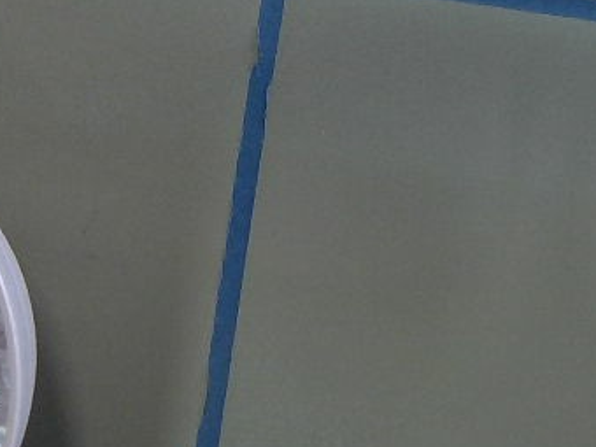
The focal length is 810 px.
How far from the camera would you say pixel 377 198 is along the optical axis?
358 mm

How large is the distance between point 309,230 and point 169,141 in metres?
0.07

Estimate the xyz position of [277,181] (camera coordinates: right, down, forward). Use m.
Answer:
(-0.009, -0.019, 0.358)

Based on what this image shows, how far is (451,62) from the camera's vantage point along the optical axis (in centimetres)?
35.5

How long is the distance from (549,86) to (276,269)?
145 millimetres

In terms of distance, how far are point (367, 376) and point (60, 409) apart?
13.7 centimetres

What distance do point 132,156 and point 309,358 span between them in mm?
119

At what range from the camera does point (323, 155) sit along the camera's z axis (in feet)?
1.17

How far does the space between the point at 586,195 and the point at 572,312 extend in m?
0.05

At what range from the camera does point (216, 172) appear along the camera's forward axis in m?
0.36

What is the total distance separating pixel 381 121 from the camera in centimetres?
35.6

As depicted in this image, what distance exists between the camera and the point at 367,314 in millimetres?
360

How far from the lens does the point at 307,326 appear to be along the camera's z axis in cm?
36.0

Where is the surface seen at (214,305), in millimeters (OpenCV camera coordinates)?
(-37, 37, 361)

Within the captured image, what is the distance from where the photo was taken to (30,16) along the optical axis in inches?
14.08

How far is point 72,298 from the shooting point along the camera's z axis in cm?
36.1

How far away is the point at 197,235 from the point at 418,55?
0.13 meters

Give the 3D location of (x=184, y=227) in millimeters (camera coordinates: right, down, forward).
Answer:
(-50, 2, 360)
